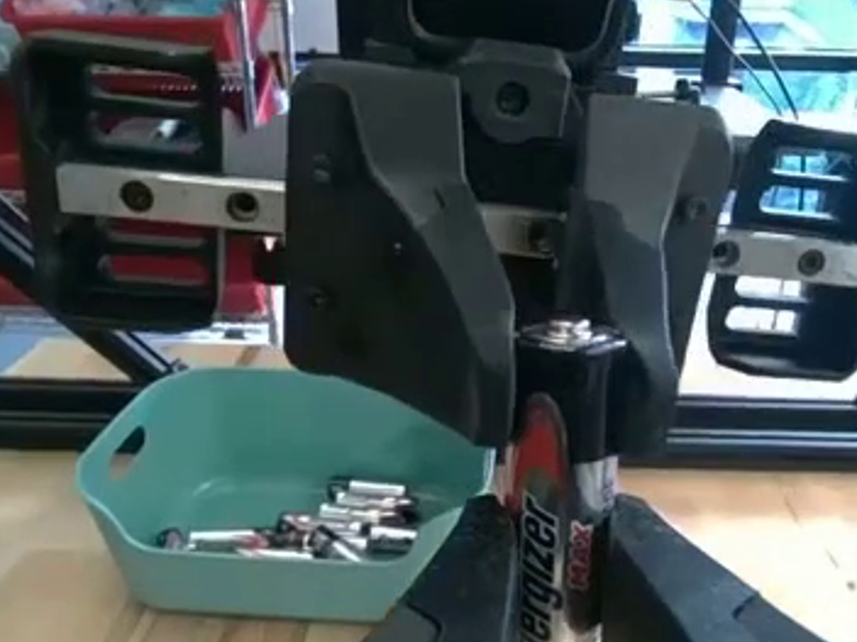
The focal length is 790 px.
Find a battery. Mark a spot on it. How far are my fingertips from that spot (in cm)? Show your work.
Where the fingertips would meet: at (558, 532), depth ≈ 10.9 cm
Battery: at (560, 460), depth ≈ 9.3 cm
Forward = object depth − fingertip depth = 9.3 − 10.9 = -1.6 cm
Right of the fingertips ≈ -0.1 cm
Down from the fingertips ≈ -1.1 cm
Straight-line distance = √(forward² + right² + down²) = √((-1.6)² + (-0.1)² + (-1.1)²) = 1.9 cm
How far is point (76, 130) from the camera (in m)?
0.15
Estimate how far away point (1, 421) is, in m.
0.54
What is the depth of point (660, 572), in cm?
8.1
